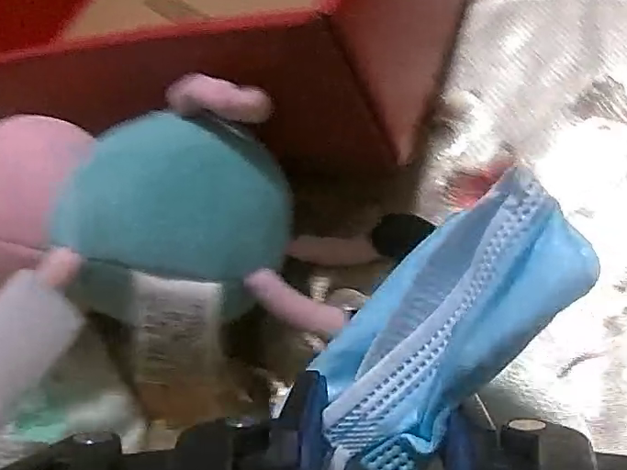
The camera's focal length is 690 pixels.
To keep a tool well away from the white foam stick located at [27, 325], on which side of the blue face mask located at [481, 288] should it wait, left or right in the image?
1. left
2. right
2
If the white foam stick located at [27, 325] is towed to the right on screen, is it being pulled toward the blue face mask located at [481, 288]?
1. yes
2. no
1
